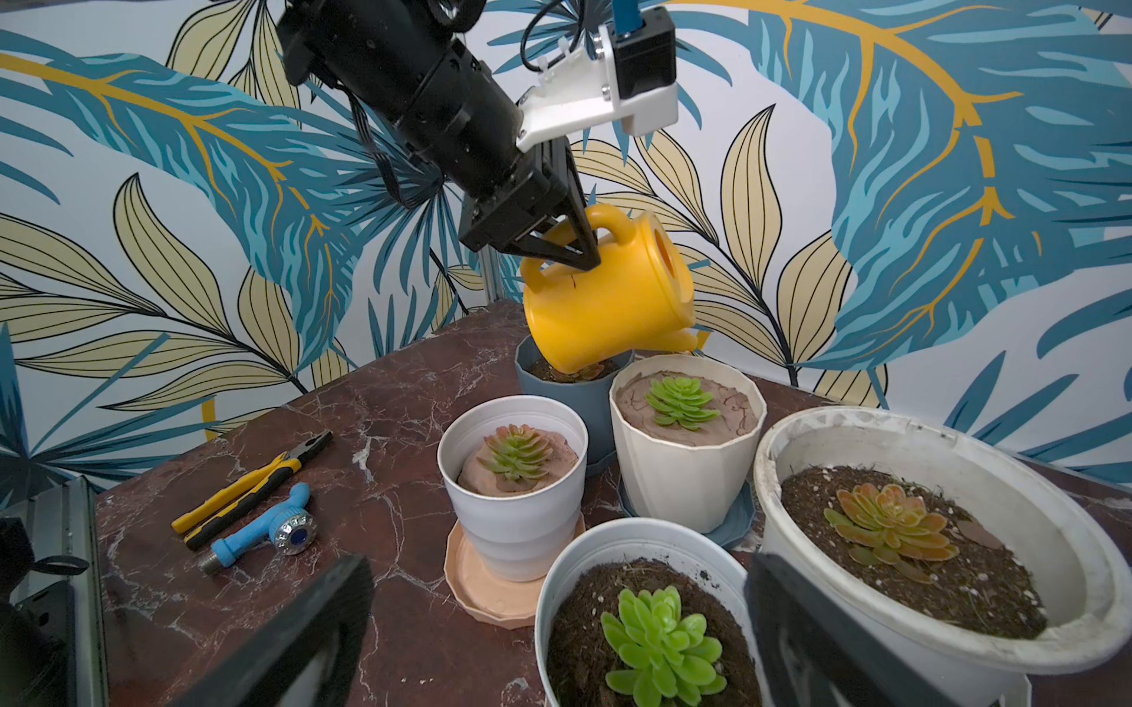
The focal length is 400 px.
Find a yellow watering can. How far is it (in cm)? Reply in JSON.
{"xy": [606, 306], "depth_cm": 30.5}
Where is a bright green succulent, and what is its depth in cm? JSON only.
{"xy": [662, 643], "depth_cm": 20.6}
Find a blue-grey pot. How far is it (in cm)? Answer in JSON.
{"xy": [551, 391], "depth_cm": 40.5}
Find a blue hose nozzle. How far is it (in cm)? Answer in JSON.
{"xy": [263, 533], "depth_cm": 41.8}
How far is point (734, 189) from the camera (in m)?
0.56
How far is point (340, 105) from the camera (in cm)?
65.8
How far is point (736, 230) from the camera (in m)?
0.58
